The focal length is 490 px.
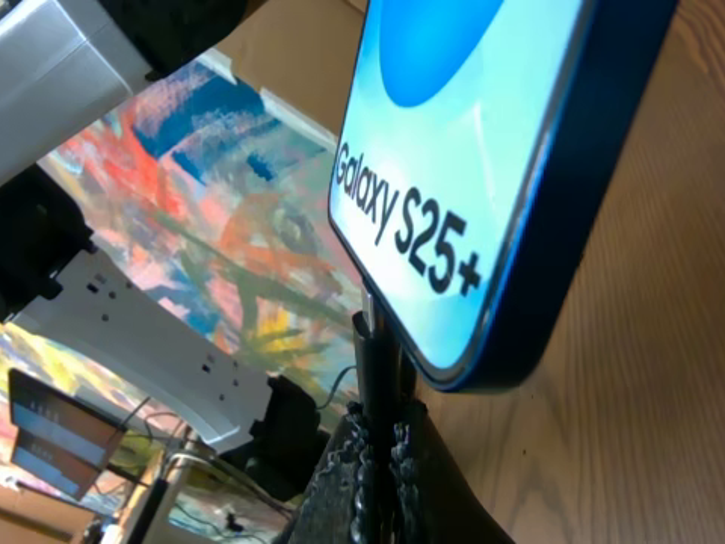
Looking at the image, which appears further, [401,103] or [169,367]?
[169,367]

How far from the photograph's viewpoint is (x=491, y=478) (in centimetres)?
38.2

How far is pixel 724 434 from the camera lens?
25.1cm

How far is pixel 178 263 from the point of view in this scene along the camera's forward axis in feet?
3.987

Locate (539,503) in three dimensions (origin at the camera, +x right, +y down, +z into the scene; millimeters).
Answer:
(121, 158, 330)

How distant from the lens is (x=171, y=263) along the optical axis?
1.221 m

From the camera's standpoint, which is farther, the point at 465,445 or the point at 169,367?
the point at 465,445

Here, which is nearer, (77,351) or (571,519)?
(571,519)

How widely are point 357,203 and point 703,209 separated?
34.7 cm

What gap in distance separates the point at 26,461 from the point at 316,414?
7.898 feet

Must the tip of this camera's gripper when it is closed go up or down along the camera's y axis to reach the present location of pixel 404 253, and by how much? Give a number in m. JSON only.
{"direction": "up", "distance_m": 0.037}

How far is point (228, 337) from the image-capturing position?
1396 millimetres

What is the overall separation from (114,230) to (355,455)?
125.4 centimetres

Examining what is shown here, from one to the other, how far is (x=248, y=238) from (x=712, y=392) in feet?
3.170

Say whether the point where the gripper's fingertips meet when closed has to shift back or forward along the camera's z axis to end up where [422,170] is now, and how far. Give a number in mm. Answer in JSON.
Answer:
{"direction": "back", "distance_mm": 33}

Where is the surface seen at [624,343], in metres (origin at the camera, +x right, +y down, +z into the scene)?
(0.183, 0.050, 0.338)

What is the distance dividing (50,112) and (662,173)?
42.2 cm

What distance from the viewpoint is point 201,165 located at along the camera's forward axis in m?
0.994

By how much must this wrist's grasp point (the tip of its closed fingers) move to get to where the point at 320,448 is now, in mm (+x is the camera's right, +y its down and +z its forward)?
(-40, 131, 366)

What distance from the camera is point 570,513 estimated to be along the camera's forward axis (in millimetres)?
306

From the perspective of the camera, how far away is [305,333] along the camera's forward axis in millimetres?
1319

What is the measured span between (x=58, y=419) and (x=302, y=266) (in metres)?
1.200

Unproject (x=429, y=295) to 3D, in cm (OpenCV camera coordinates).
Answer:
(0.8, 0.3, 5.6)

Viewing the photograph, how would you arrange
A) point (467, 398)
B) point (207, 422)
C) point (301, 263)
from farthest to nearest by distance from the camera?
1. point (301, 263)
2. point (467, 398)
3. point (207, 422)

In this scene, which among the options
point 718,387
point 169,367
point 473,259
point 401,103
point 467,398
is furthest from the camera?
point 467,398

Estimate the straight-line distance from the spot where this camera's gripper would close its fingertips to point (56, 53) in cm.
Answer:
21.3

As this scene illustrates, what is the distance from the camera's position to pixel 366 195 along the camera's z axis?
83 millimetres
